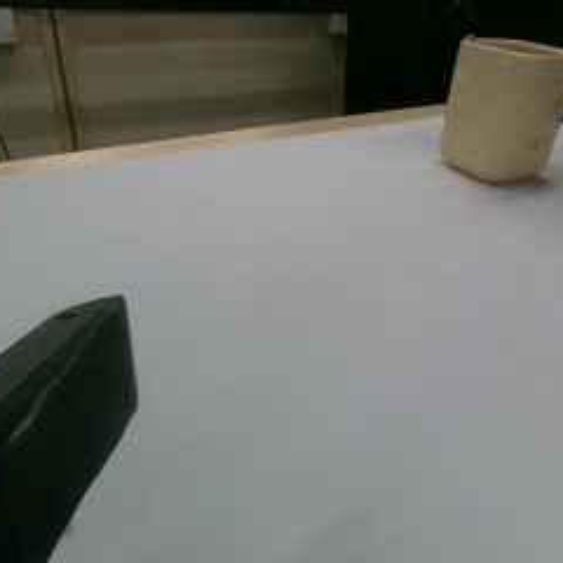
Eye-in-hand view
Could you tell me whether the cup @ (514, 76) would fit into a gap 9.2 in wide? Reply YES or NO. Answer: YES
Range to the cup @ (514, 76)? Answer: approximately 40.0 cm
